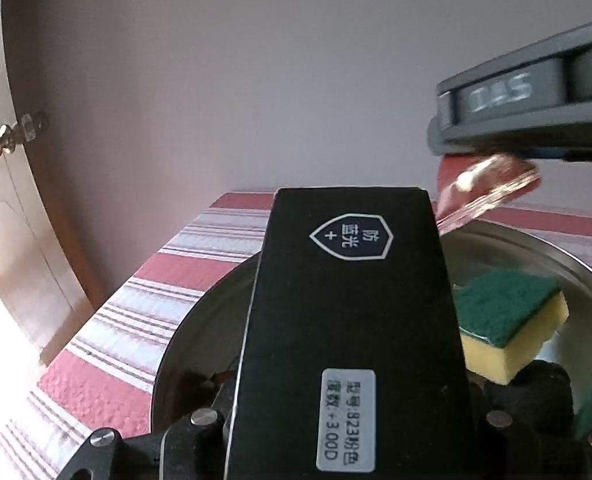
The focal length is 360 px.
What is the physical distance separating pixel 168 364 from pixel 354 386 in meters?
0.128

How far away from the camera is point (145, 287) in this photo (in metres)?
0.355

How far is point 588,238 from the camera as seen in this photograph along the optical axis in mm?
291

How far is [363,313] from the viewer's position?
0.298 ft

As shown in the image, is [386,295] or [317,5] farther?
[317,5]

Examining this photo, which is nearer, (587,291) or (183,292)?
(587,291)

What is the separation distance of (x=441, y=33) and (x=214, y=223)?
359mm

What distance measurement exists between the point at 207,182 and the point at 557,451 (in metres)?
0.564

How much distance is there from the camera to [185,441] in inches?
2.82

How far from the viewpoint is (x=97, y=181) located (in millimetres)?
671

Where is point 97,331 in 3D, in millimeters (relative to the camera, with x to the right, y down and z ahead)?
(-198, 85, 303)

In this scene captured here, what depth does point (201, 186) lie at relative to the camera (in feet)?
1.873

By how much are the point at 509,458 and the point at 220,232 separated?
406mm

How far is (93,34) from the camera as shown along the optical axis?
1.603 ft

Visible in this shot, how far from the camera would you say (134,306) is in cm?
33.0

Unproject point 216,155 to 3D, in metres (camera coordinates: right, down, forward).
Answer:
(-0.124, -0.129, 0.527)

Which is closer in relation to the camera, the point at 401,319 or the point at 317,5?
the point at 401,319
